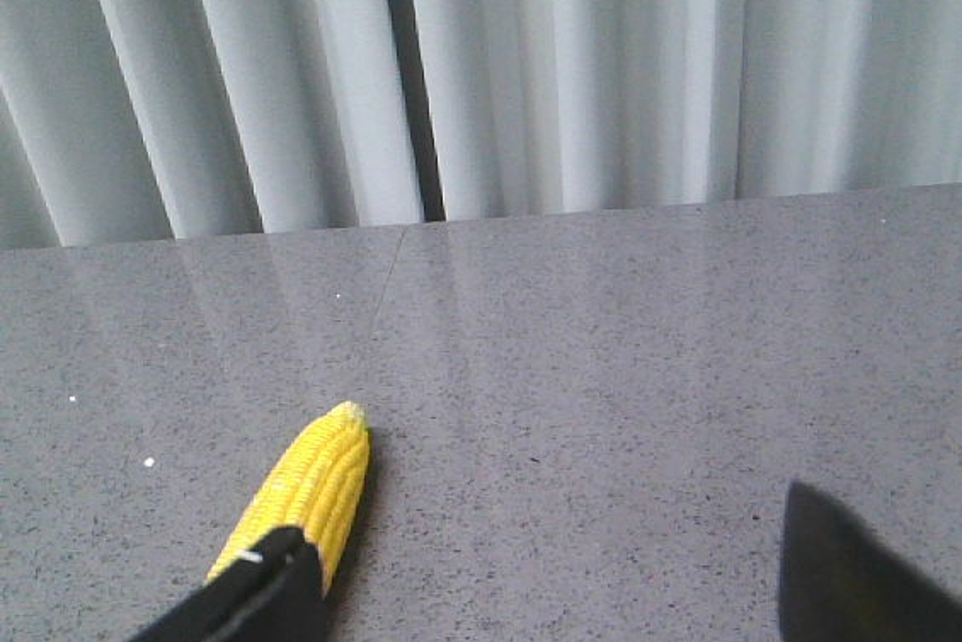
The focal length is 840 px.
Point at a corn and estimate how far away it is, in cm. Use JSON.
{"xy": [312, 489], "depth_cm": 40.5}
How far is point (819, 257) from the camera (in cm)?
66.7
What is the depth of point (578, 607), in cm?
38.8
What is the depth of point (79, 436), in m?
0.530
